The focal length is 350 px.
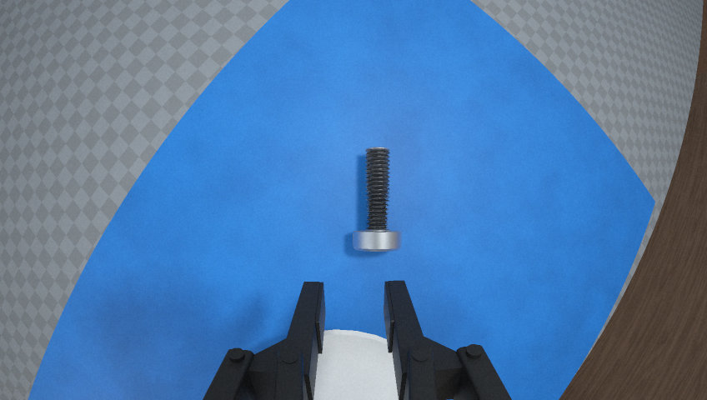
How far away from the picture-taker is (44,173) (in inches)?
7.75

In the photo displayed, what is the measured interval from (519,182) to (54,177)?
1.190ft

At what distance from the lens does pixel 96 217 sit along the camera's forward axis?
204 mm

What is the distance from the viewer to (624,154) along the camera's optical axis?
278mm

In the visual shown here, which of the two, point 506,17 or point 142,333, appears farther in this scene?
point 506,17

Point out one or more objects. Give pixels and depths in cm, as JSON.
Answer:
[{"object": "bolt", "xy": [377, 206], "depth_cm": 21.3}]

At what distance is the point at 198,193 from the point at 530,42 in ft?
0.98

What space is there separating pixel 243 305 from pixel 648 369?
0.66 m

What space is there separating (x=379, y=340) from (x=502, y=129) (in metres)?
0.18

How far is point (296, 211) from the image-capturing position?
22.7cm

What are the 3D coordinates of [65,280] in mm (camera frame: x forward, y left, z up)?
(197, 217, -61)

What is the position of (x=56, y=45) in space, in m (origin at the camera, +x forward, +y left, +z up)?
(0.200, 0.252, 0.131)

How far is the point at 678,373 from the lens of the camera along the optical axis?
1.130 feet

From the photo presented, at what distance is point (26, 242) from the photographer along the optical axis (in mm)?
191

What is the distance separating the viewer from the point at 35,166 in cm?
19.5

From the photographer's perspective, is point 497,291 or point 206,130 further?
point 497,291

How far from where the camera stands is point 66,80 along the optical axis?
0.663ft
